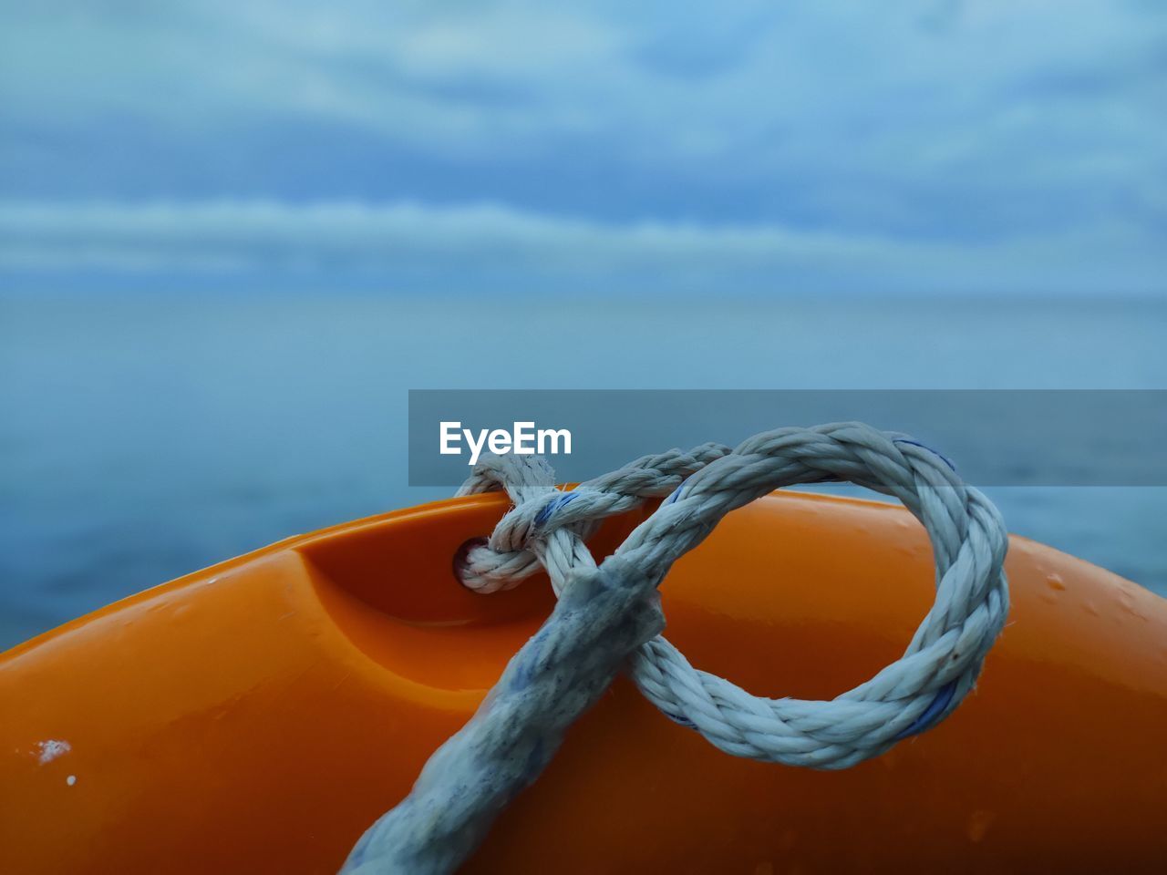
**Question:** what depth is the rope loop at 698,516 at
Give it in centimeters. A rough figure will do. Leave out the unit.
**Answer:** 20

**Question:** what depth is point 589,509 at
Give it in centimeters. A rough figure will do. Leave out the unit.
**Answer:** 23

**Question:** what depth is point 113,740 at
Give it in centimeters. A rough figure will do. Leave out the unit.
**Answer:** 21

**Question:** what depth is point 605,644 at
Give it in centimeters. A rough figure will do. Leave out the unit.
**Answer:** 20

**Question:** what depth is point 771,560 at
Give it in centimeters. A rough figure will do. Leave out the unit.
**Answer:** 24

